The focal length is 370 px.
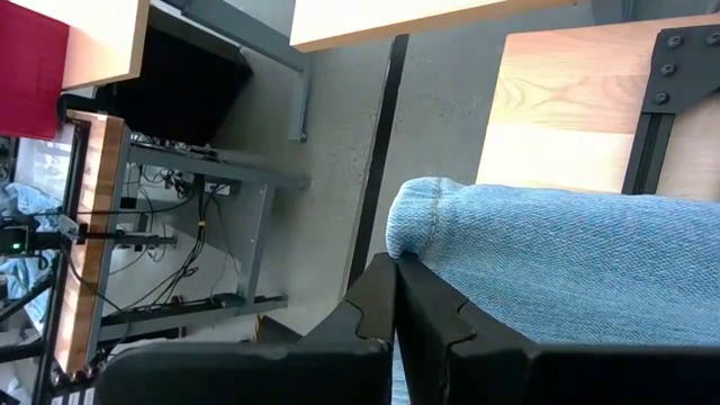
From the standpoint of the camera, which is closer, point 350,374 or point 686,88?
point 350,374

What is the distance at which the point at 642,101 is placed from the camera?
11.12 inches

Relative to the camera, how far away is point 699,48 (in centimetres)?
25.8

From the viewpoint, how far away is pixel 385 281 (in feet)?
0.273

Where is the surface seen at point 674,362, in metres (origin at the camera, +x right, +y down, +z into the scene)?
(0.029, 0.015, 0.034)

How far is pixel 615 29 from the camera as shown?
299 millimetres

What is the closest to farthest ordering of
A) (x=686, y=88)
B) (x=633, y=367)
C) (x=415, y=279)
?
(x=633, y=367)
(x=415, y=279)
(x=686, y=88)

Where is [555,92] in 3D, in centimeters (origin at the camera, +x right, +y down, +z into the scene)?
(17.3, -10.3, 32.6)

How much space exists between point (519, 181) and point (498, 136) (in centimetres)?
5.0

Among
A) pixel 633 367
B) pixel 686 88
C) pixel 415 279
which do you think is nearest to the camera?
pixel 633 367

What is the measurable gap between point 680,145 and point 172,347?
13.56 inches

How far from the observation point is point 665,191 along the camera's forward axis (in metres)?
0.269

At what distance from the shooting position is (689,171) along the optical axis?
10.25 inches

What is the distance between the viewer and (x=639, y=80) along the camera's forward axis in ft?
0.937

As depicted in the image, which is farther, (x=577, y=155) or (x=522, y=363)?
(x=577, y=155)

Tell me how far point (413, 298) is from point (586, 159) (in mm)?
294

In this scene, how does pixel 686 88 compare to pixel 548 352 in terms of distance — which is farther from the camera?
pixel 686 88

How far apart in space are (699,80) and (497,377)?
325 mm

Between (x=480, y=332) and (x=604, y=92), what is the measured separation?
1.055 feet

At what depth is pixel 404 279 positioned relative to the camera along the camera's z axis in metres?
0.087

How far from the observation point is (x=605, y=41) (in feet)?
0.996

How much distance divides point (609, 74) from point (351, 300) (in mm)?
332

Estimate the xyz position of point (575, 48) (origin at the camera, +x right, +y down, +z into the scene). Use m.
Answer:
(0.187, -0.139, 0.318)
